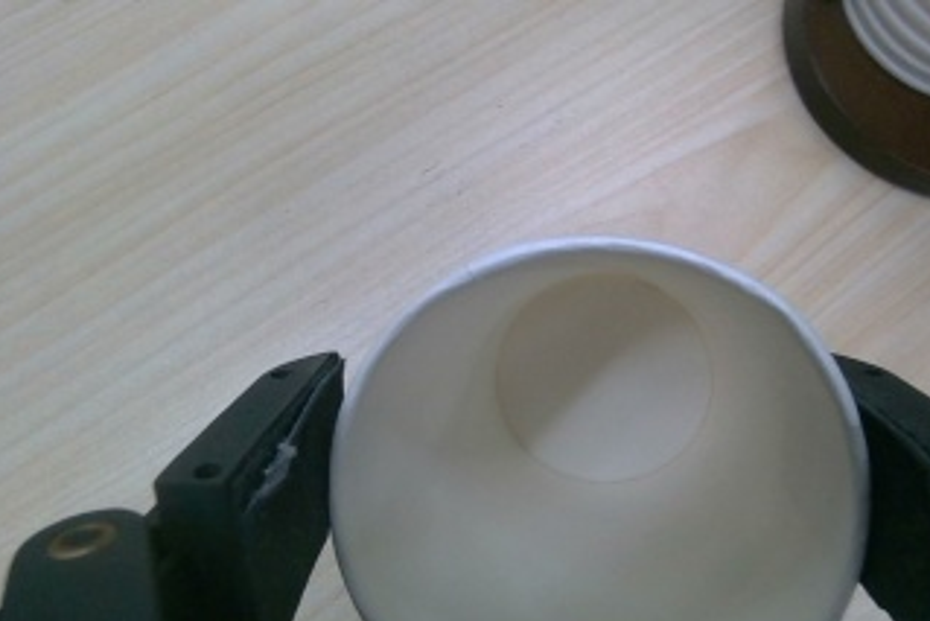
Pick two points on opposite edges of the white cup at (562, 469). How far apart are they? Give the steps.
Real size: about 6.4 cm
Endpoints: (333, 469), (864, 469)
Size in pixels = 864 - 333 = 531 px
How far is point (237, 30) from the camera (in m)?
0.188
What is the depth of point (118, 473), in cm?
16.4
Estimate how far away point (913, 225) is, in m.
0.180
